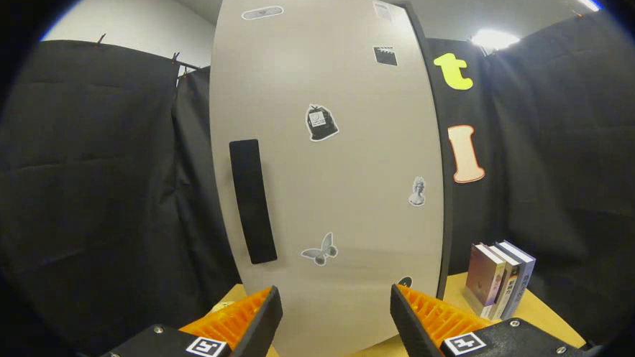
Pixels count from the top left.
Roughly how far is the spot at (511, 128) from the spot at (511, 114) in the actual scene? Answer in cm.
roughly 8.0 cm
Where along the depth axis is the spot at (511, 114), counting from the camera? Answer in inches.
Maybe 31.7 in.
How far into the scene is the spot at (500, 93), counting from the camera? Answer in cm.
Approximately 85.5 cm.
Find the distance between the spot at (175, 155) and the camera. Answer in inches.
40.5 in or so.
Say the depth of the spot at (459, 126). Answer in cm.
Maybe 92.3 cm.
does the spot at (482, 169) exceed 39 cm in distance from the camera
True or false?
True.
